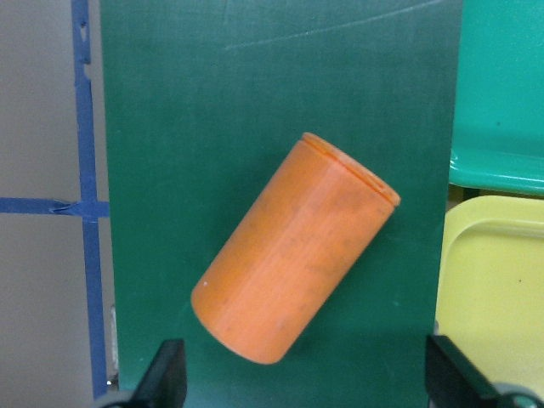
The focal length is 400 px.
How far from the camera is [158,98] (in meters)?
0.168

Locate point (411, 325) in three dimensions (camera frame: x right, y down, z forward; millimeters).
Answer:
(64, 56, 184)

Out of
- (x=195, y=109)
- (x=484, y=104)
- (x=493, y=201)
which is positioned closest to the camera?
(x=195, y=109)

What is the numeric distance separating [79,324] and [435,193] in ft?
0.769

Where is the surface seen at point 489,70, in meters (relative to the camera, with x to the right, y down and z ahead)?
(0.126, -0.078, 0.230)

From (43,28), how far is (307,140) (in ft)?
0.627

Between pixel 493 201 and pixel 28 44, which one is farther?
pixel 28 44

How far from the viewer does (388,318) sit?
18.3 centimetres

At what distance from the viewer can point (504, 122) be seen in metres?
0.235

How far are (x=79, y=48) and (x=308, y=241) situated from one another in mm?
192

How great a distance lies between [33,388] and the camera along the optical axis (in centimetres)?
27.1

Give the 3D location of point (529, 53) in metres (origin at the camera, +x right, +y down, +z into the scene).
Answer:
(0.149, -0.088, 0.228)

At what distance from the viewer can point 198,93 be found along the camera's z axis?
0.549ft

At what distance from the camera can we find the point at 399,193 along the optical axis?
0.174 m

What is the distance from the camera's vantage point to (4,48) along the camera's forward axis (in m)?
0.234

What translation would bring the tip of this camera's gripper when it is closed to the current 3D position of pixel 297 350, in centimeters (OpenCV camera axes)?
(-0.1, 1.1, 2.6)

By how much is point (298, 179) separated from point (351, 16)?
76mm

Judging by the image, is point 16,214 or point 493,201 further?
point 16,214

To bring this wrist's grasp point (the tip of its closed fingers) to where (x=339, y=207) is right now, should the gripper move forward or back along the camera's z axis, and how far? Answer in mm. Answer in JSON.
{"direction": "back", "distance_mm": 25}

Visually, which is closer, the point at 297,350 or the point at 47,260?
the point at 297,350

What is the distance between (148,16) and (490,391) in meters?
0.179

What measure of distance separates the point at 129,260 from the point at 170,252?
1.9 centimetres

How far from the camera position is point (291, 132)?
17.0 cm

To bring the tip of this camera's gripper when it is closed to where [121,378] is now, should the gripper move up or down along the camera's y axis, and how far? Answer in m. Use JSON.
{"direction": "down", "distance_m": 0.025}

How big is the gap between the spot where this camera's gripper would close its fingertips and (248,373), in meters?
0.043

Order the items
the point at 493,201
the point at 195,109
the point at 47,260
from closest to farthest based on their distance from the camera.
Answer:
the point at 195,109 → the point at 493,201 → the point at 47,260

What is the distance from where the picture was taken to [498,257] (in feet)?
0.814
